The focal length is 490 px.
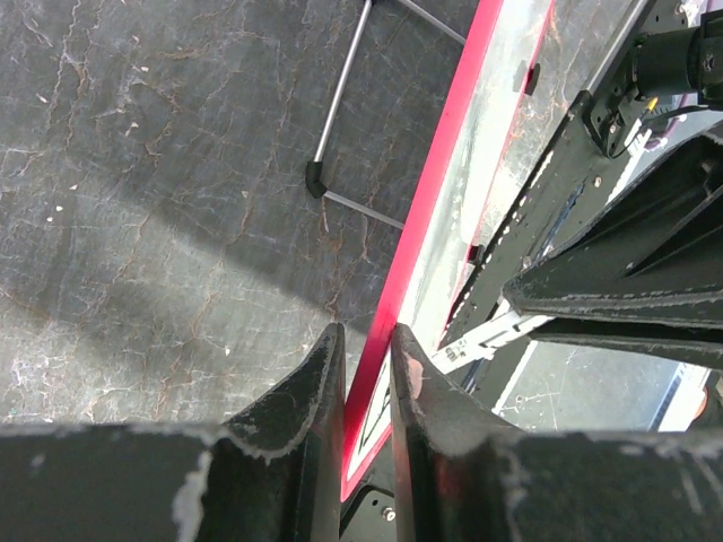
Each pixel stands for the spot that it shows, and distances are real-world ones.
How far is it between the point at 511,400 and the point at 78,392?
1.307 feet

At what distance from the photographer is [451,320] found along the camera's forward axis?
0.445 m

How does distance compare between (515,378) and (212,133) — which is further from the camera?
(515,378)

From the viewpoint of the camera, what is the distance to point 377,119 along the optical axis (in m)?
0.362

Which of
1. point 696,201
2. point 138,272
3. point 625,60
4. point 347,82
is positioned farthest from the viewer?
point 625,60

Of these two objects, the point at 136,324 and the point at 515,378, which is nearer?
the point at 136,324

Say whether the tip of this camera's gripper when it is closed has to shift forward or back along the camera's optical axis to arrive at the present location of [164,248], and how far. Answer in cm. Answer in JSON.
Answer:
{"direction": "forward", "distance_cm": 15.0}

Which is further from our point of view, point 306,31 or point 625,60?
point 625,60

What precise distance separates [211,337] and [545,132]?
0.357m

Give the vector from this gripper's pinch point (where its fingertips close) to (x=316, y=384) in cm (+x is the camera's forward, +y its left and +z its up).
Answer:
(-5.2, 1.1, -0.3)

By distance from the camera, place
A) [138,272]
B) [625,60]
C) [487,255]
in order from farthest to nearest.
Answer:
[625,60]
[487,255]
[138,272]

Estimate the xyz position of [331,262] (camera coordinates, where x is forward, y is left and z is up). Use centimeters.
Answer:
(36.5, 2.2, 0.6)

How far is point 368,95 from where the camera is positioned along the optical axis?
0.354m

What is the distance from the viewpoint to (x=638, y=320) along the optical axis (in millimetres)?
143

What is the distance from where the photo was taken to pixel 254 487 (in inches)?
1.74

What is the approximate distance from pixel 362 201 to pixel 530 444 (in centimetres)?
34.2

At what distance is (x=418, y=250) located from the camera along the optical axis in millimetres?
136

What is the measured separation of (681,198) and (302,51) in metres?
0.251

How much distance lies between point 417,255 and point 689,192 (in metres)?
0.096

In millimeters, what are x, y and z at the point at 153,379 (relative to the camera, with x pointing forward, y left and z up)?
(310, 131, -69)

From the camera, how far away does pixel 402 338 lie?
0.416ft

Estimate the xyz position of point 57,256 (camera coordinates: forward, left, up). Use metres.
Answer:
(0.270, 0.167, 0.008)

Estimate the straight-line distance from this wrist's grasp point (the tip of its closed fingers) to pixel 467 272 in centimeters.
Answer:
31.2

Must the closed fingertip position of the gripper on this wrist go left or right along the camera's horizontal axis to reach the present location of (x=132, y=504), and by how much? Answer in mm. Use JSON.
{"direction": "left", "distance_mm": 16}

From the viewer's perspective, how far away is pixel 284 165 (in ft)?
1.081

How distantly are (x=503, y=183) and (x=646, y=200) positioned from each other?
29.8 cm

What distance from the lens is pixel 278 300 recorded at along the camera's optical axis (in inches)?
13.66
